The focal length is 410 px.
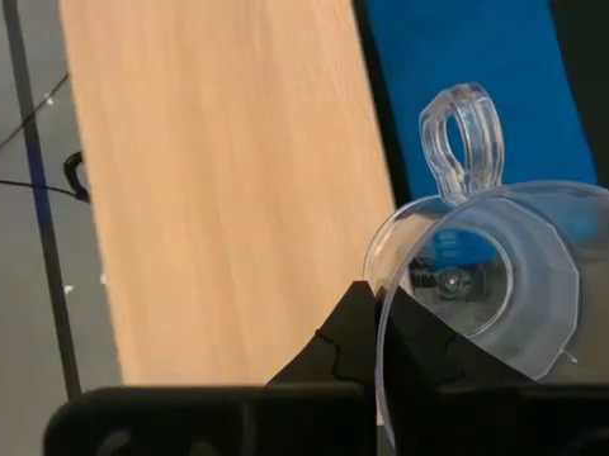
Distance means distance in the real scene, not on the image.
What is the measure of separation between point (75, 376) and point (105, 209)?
1.56 m

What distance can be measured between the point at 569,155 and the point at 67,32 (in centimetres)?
37.9

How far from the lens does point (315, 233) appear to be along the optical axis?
0.23m

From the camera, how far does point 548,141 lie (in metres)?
0.32

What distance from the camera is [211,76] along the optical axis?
25.4 cm

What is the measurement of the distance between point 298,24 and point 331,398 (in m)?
0.24

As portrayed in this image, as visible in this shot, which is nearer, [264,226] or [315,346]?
[315,346]

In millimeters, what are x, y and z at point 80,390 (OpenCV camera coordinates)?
(-811, 594, 1544)

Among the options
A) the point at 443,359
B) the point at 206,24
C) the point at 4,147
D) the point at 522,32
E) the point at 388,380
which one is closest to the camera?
the point at 443,359

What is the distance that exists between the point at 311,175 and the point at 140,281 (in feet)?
0.43

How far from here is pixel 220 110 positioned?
0.25 meters

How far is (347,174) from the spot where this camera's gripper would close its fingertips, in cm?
12.6

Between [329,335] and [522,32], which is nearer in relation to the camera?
[329,335]

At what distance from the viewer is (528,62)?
0.32 metres

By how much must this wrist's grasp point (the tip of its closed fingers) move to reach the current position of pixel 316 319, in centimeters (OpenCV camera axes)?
(-1.2, 3.1, 12.0)

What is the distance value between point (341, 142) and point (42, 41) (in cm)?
183.5

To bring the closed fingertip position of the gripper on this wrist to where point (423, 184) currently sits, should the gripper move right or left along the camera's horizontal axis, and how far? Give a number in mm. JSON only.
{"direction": "right", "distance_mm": 82}

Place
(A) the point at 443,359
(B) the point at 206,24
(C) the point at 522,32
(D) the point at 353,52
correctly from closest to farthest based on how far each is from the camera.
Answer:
(A) the point at 443,359
(D) the point at 353,52
(B) the point at 206,24
(C) the point at 522,32

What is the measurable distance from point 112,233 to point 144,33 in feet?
0.43

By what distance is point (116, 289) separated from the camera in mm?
274

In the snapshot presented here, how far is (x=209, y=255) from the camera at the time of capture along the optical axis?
9.93 inches

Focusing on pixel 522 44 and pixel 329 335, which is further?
pixel 522 44

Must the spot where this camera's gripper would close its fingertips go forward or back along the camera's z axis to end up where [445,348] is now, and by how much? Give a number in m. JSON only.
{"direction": "back", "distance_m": 0.041}

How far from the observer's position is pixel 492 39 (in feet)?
1.08

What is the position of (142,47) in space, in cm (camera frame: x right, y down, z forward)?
(-10.3, -11.5, 27.0)

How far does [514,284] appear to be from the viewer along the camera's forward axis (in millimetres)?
139

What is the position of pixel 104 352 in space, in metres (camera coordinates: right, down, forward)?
(-0.708, 0.445, 1.508)
